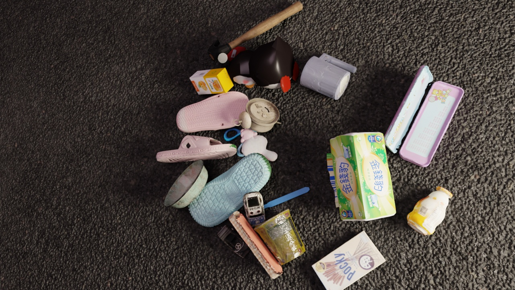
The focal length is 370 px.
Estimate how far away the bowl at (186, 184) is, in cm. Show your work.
Opposite edges: (202, 161), (165, 206)
True size ≈ 15.8 cm
Size in the image = √((202 - 165)² + (206 - 161)²) = 58 px
Distance from the camera = focal length × true size / size in the image = 370 × 15.8 / 58 = 100.8 cm
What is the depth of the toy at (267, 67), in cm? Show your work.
Opposite edges: (226, 67), (298, 67)
True size ≈ 19.8 cm
Size in the image = 298 - 226 = 72 px
Distance from the camera = focal length × true size / size in the image = 370 × 19.8 / 72 = 101.8 cm
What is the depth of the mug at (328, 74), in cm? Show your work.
Opposite edges: (304, 65), (347, 85)
True size ≈ 12.5 cm
Size in the image = √((347 - 304)² + (85 - 65)²) = 47 px
Distance from the camera = focal length × true size / size in the image = 370 × 12.5 / 47 = 98.4 cm
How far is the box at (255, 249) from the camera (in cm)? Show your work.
Opposite edges: (233, 213), (278, 276)
True size ≈ 18.8 cm
Size in the image = √((278 - 233)² + (276 - 213)²) = 77 px
Distance from the camera = focal length × true size / size in the image = 370 × 18.8 / 77 = 90.3 cm
